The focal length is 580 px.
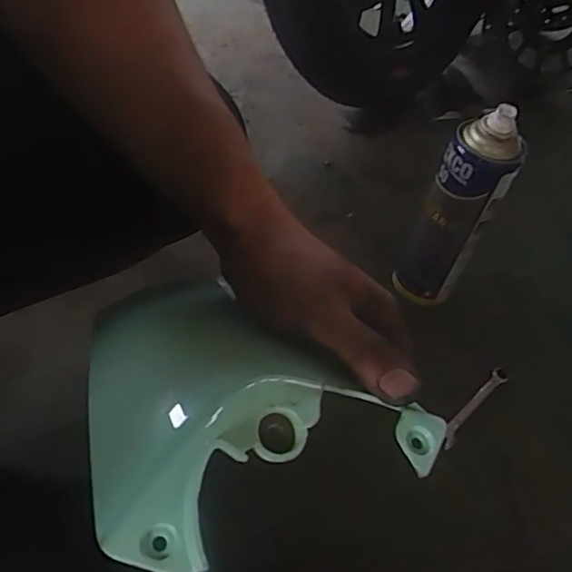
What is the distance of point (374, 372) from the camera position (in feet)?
0.83

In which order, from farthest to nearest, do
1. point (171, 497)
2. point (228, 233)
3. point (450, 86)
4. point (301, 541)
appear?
point (450, 86) → point (301, 541) → point (228, 233) → point (171, 497)

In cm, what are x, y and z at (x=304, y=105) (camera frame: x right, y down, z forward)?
(2.7, -26.0, 83.1)

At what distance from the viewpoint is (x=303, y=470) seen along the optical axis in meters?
0.58

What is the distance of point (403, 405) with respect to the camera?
243mm

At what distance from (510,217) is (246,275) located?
2.712 ft

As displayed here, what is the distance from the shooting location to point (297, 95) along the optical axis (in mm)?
850

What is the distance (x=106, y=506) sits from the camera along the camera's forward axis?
216mm

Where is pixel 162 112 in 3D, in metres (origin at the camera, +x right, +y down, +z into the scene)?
(-0.066, -0.093, 0.308)

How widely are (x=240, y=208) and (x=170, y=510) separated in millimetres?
152

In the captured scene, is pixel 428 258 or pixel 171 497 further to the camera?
pixel 428 258

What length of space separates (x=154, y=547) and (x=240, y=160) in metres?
0.19

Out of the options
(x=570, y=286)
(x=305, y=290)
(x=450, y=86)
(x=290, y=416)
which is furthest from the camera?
(x=450, y=86)

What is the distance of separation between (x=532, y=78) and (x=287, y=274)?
2.660 feet

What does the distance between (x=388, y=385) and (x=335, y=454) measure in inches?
12.97

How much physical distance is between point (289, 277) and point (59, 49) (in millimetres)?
179

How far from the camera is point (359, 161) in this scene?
30.72 inches

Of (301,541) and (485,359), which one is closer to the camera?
(301,541)

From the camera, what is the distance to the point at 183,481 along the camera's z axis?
0.21 metres

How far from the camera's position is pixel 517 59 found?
926 millimetres

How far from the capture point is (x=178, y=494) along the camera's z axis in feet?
0.67

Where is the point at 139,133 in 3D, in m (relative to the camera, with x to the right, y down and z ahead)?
(-0.080, -0.084, 0.315)

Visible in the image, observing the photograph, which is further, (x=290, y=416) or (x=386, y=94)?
(x=386, y=94)
